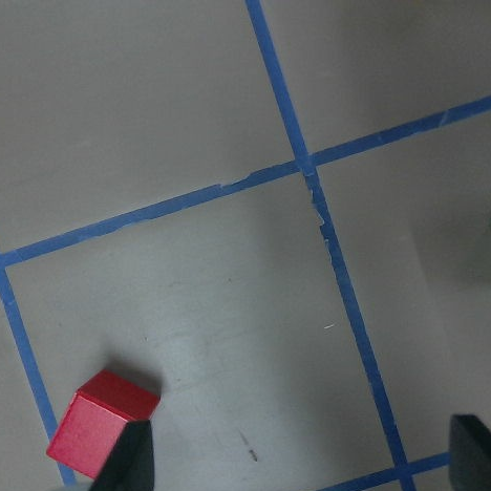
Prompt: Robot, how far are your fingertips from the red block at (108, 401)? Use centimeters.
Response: approx 20.1 cm

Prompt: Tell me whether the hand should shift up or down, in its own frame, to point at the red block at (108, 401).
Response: down

